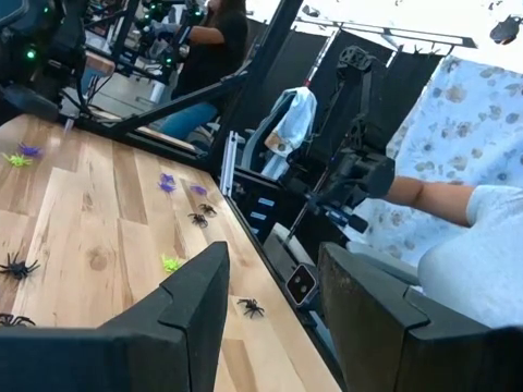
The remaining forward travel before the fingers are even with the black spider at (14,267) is 17.8 centimetres.
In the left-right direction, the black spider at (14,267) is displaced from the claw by 21.9 centimetres to the left.
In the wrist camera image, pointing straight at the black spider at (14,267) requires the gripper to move down.
